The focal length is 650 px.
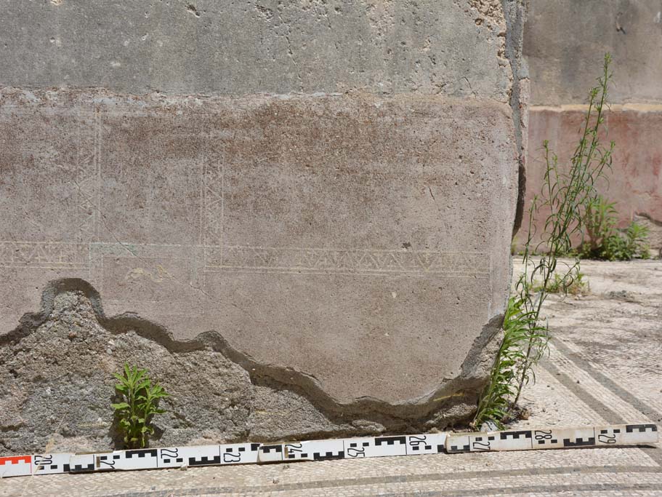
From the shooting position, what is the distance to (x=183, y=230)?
2.36 metres

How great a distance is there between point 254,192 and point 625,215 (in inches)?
201

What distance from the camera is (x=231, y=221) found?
2.36m

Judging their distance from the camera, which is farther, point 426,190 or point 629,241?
point 629,241

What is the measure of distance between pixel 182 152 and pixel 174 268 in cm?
42

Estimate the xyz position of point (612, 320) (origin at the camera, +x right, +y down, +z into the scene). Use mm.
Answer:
(1728, 441, 3997)

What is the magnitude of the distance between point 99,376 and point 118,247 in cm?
47

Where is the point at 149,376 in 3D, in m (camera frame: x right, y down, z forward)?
(-0.66, 0.46, 2.38)

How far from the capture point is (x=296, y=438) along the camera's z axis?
2421 mm

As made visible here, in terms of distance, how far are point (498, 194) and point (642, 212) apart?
15.3 feet

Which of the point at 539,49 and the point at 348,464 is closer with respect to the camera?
the point at 348,464

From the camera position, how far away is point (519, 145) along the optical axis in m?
2.44

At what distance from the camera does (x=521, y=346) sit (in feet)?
11.7

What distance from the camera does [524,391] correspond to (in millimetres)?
2917

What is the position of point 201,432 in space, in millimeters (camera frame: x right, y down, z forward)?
(-476, 677, 2412)

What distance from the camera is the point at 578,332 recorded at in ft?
12.4

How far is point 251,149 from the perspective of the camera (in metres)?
2.35

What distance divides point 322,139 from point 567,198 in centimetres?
99

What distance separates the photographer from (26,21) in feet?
7.59

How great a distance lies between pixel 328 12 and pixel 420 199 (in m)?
0.75

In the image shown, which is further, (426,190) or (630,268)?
(630,268)
